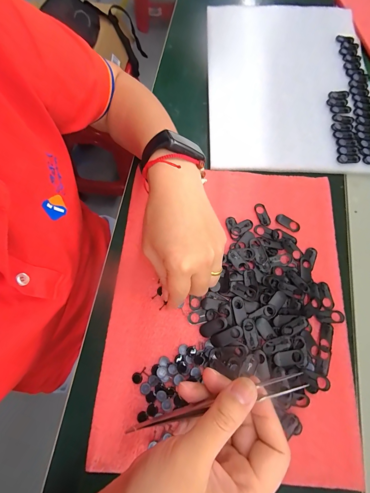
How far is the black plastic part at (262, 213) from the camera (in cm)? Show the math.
Edges: (257, 203), (267, 226)
Real size ≈ 3.1 cm
Size in pixels = sqrt((267 - 257)^2 + (226 - 203)^2) = 25 px
Focal length ≈ 240 px
Distance from the camera = focal length * real size / size in pixels = 240 * 3.1 / 25 = 29.8 cm
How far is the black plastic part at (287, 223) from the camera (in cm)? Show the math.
Edges: (276, 216), (299, 229)
Real size ≈ 3.4 cm
Size in pixels = sqrt((299 - 276)^2 + (229 - 216)^2) = 26 px
Distance from the camera = focal length * real size / size in pixels = 240 * 3.4 / 26 = 31.4 cm
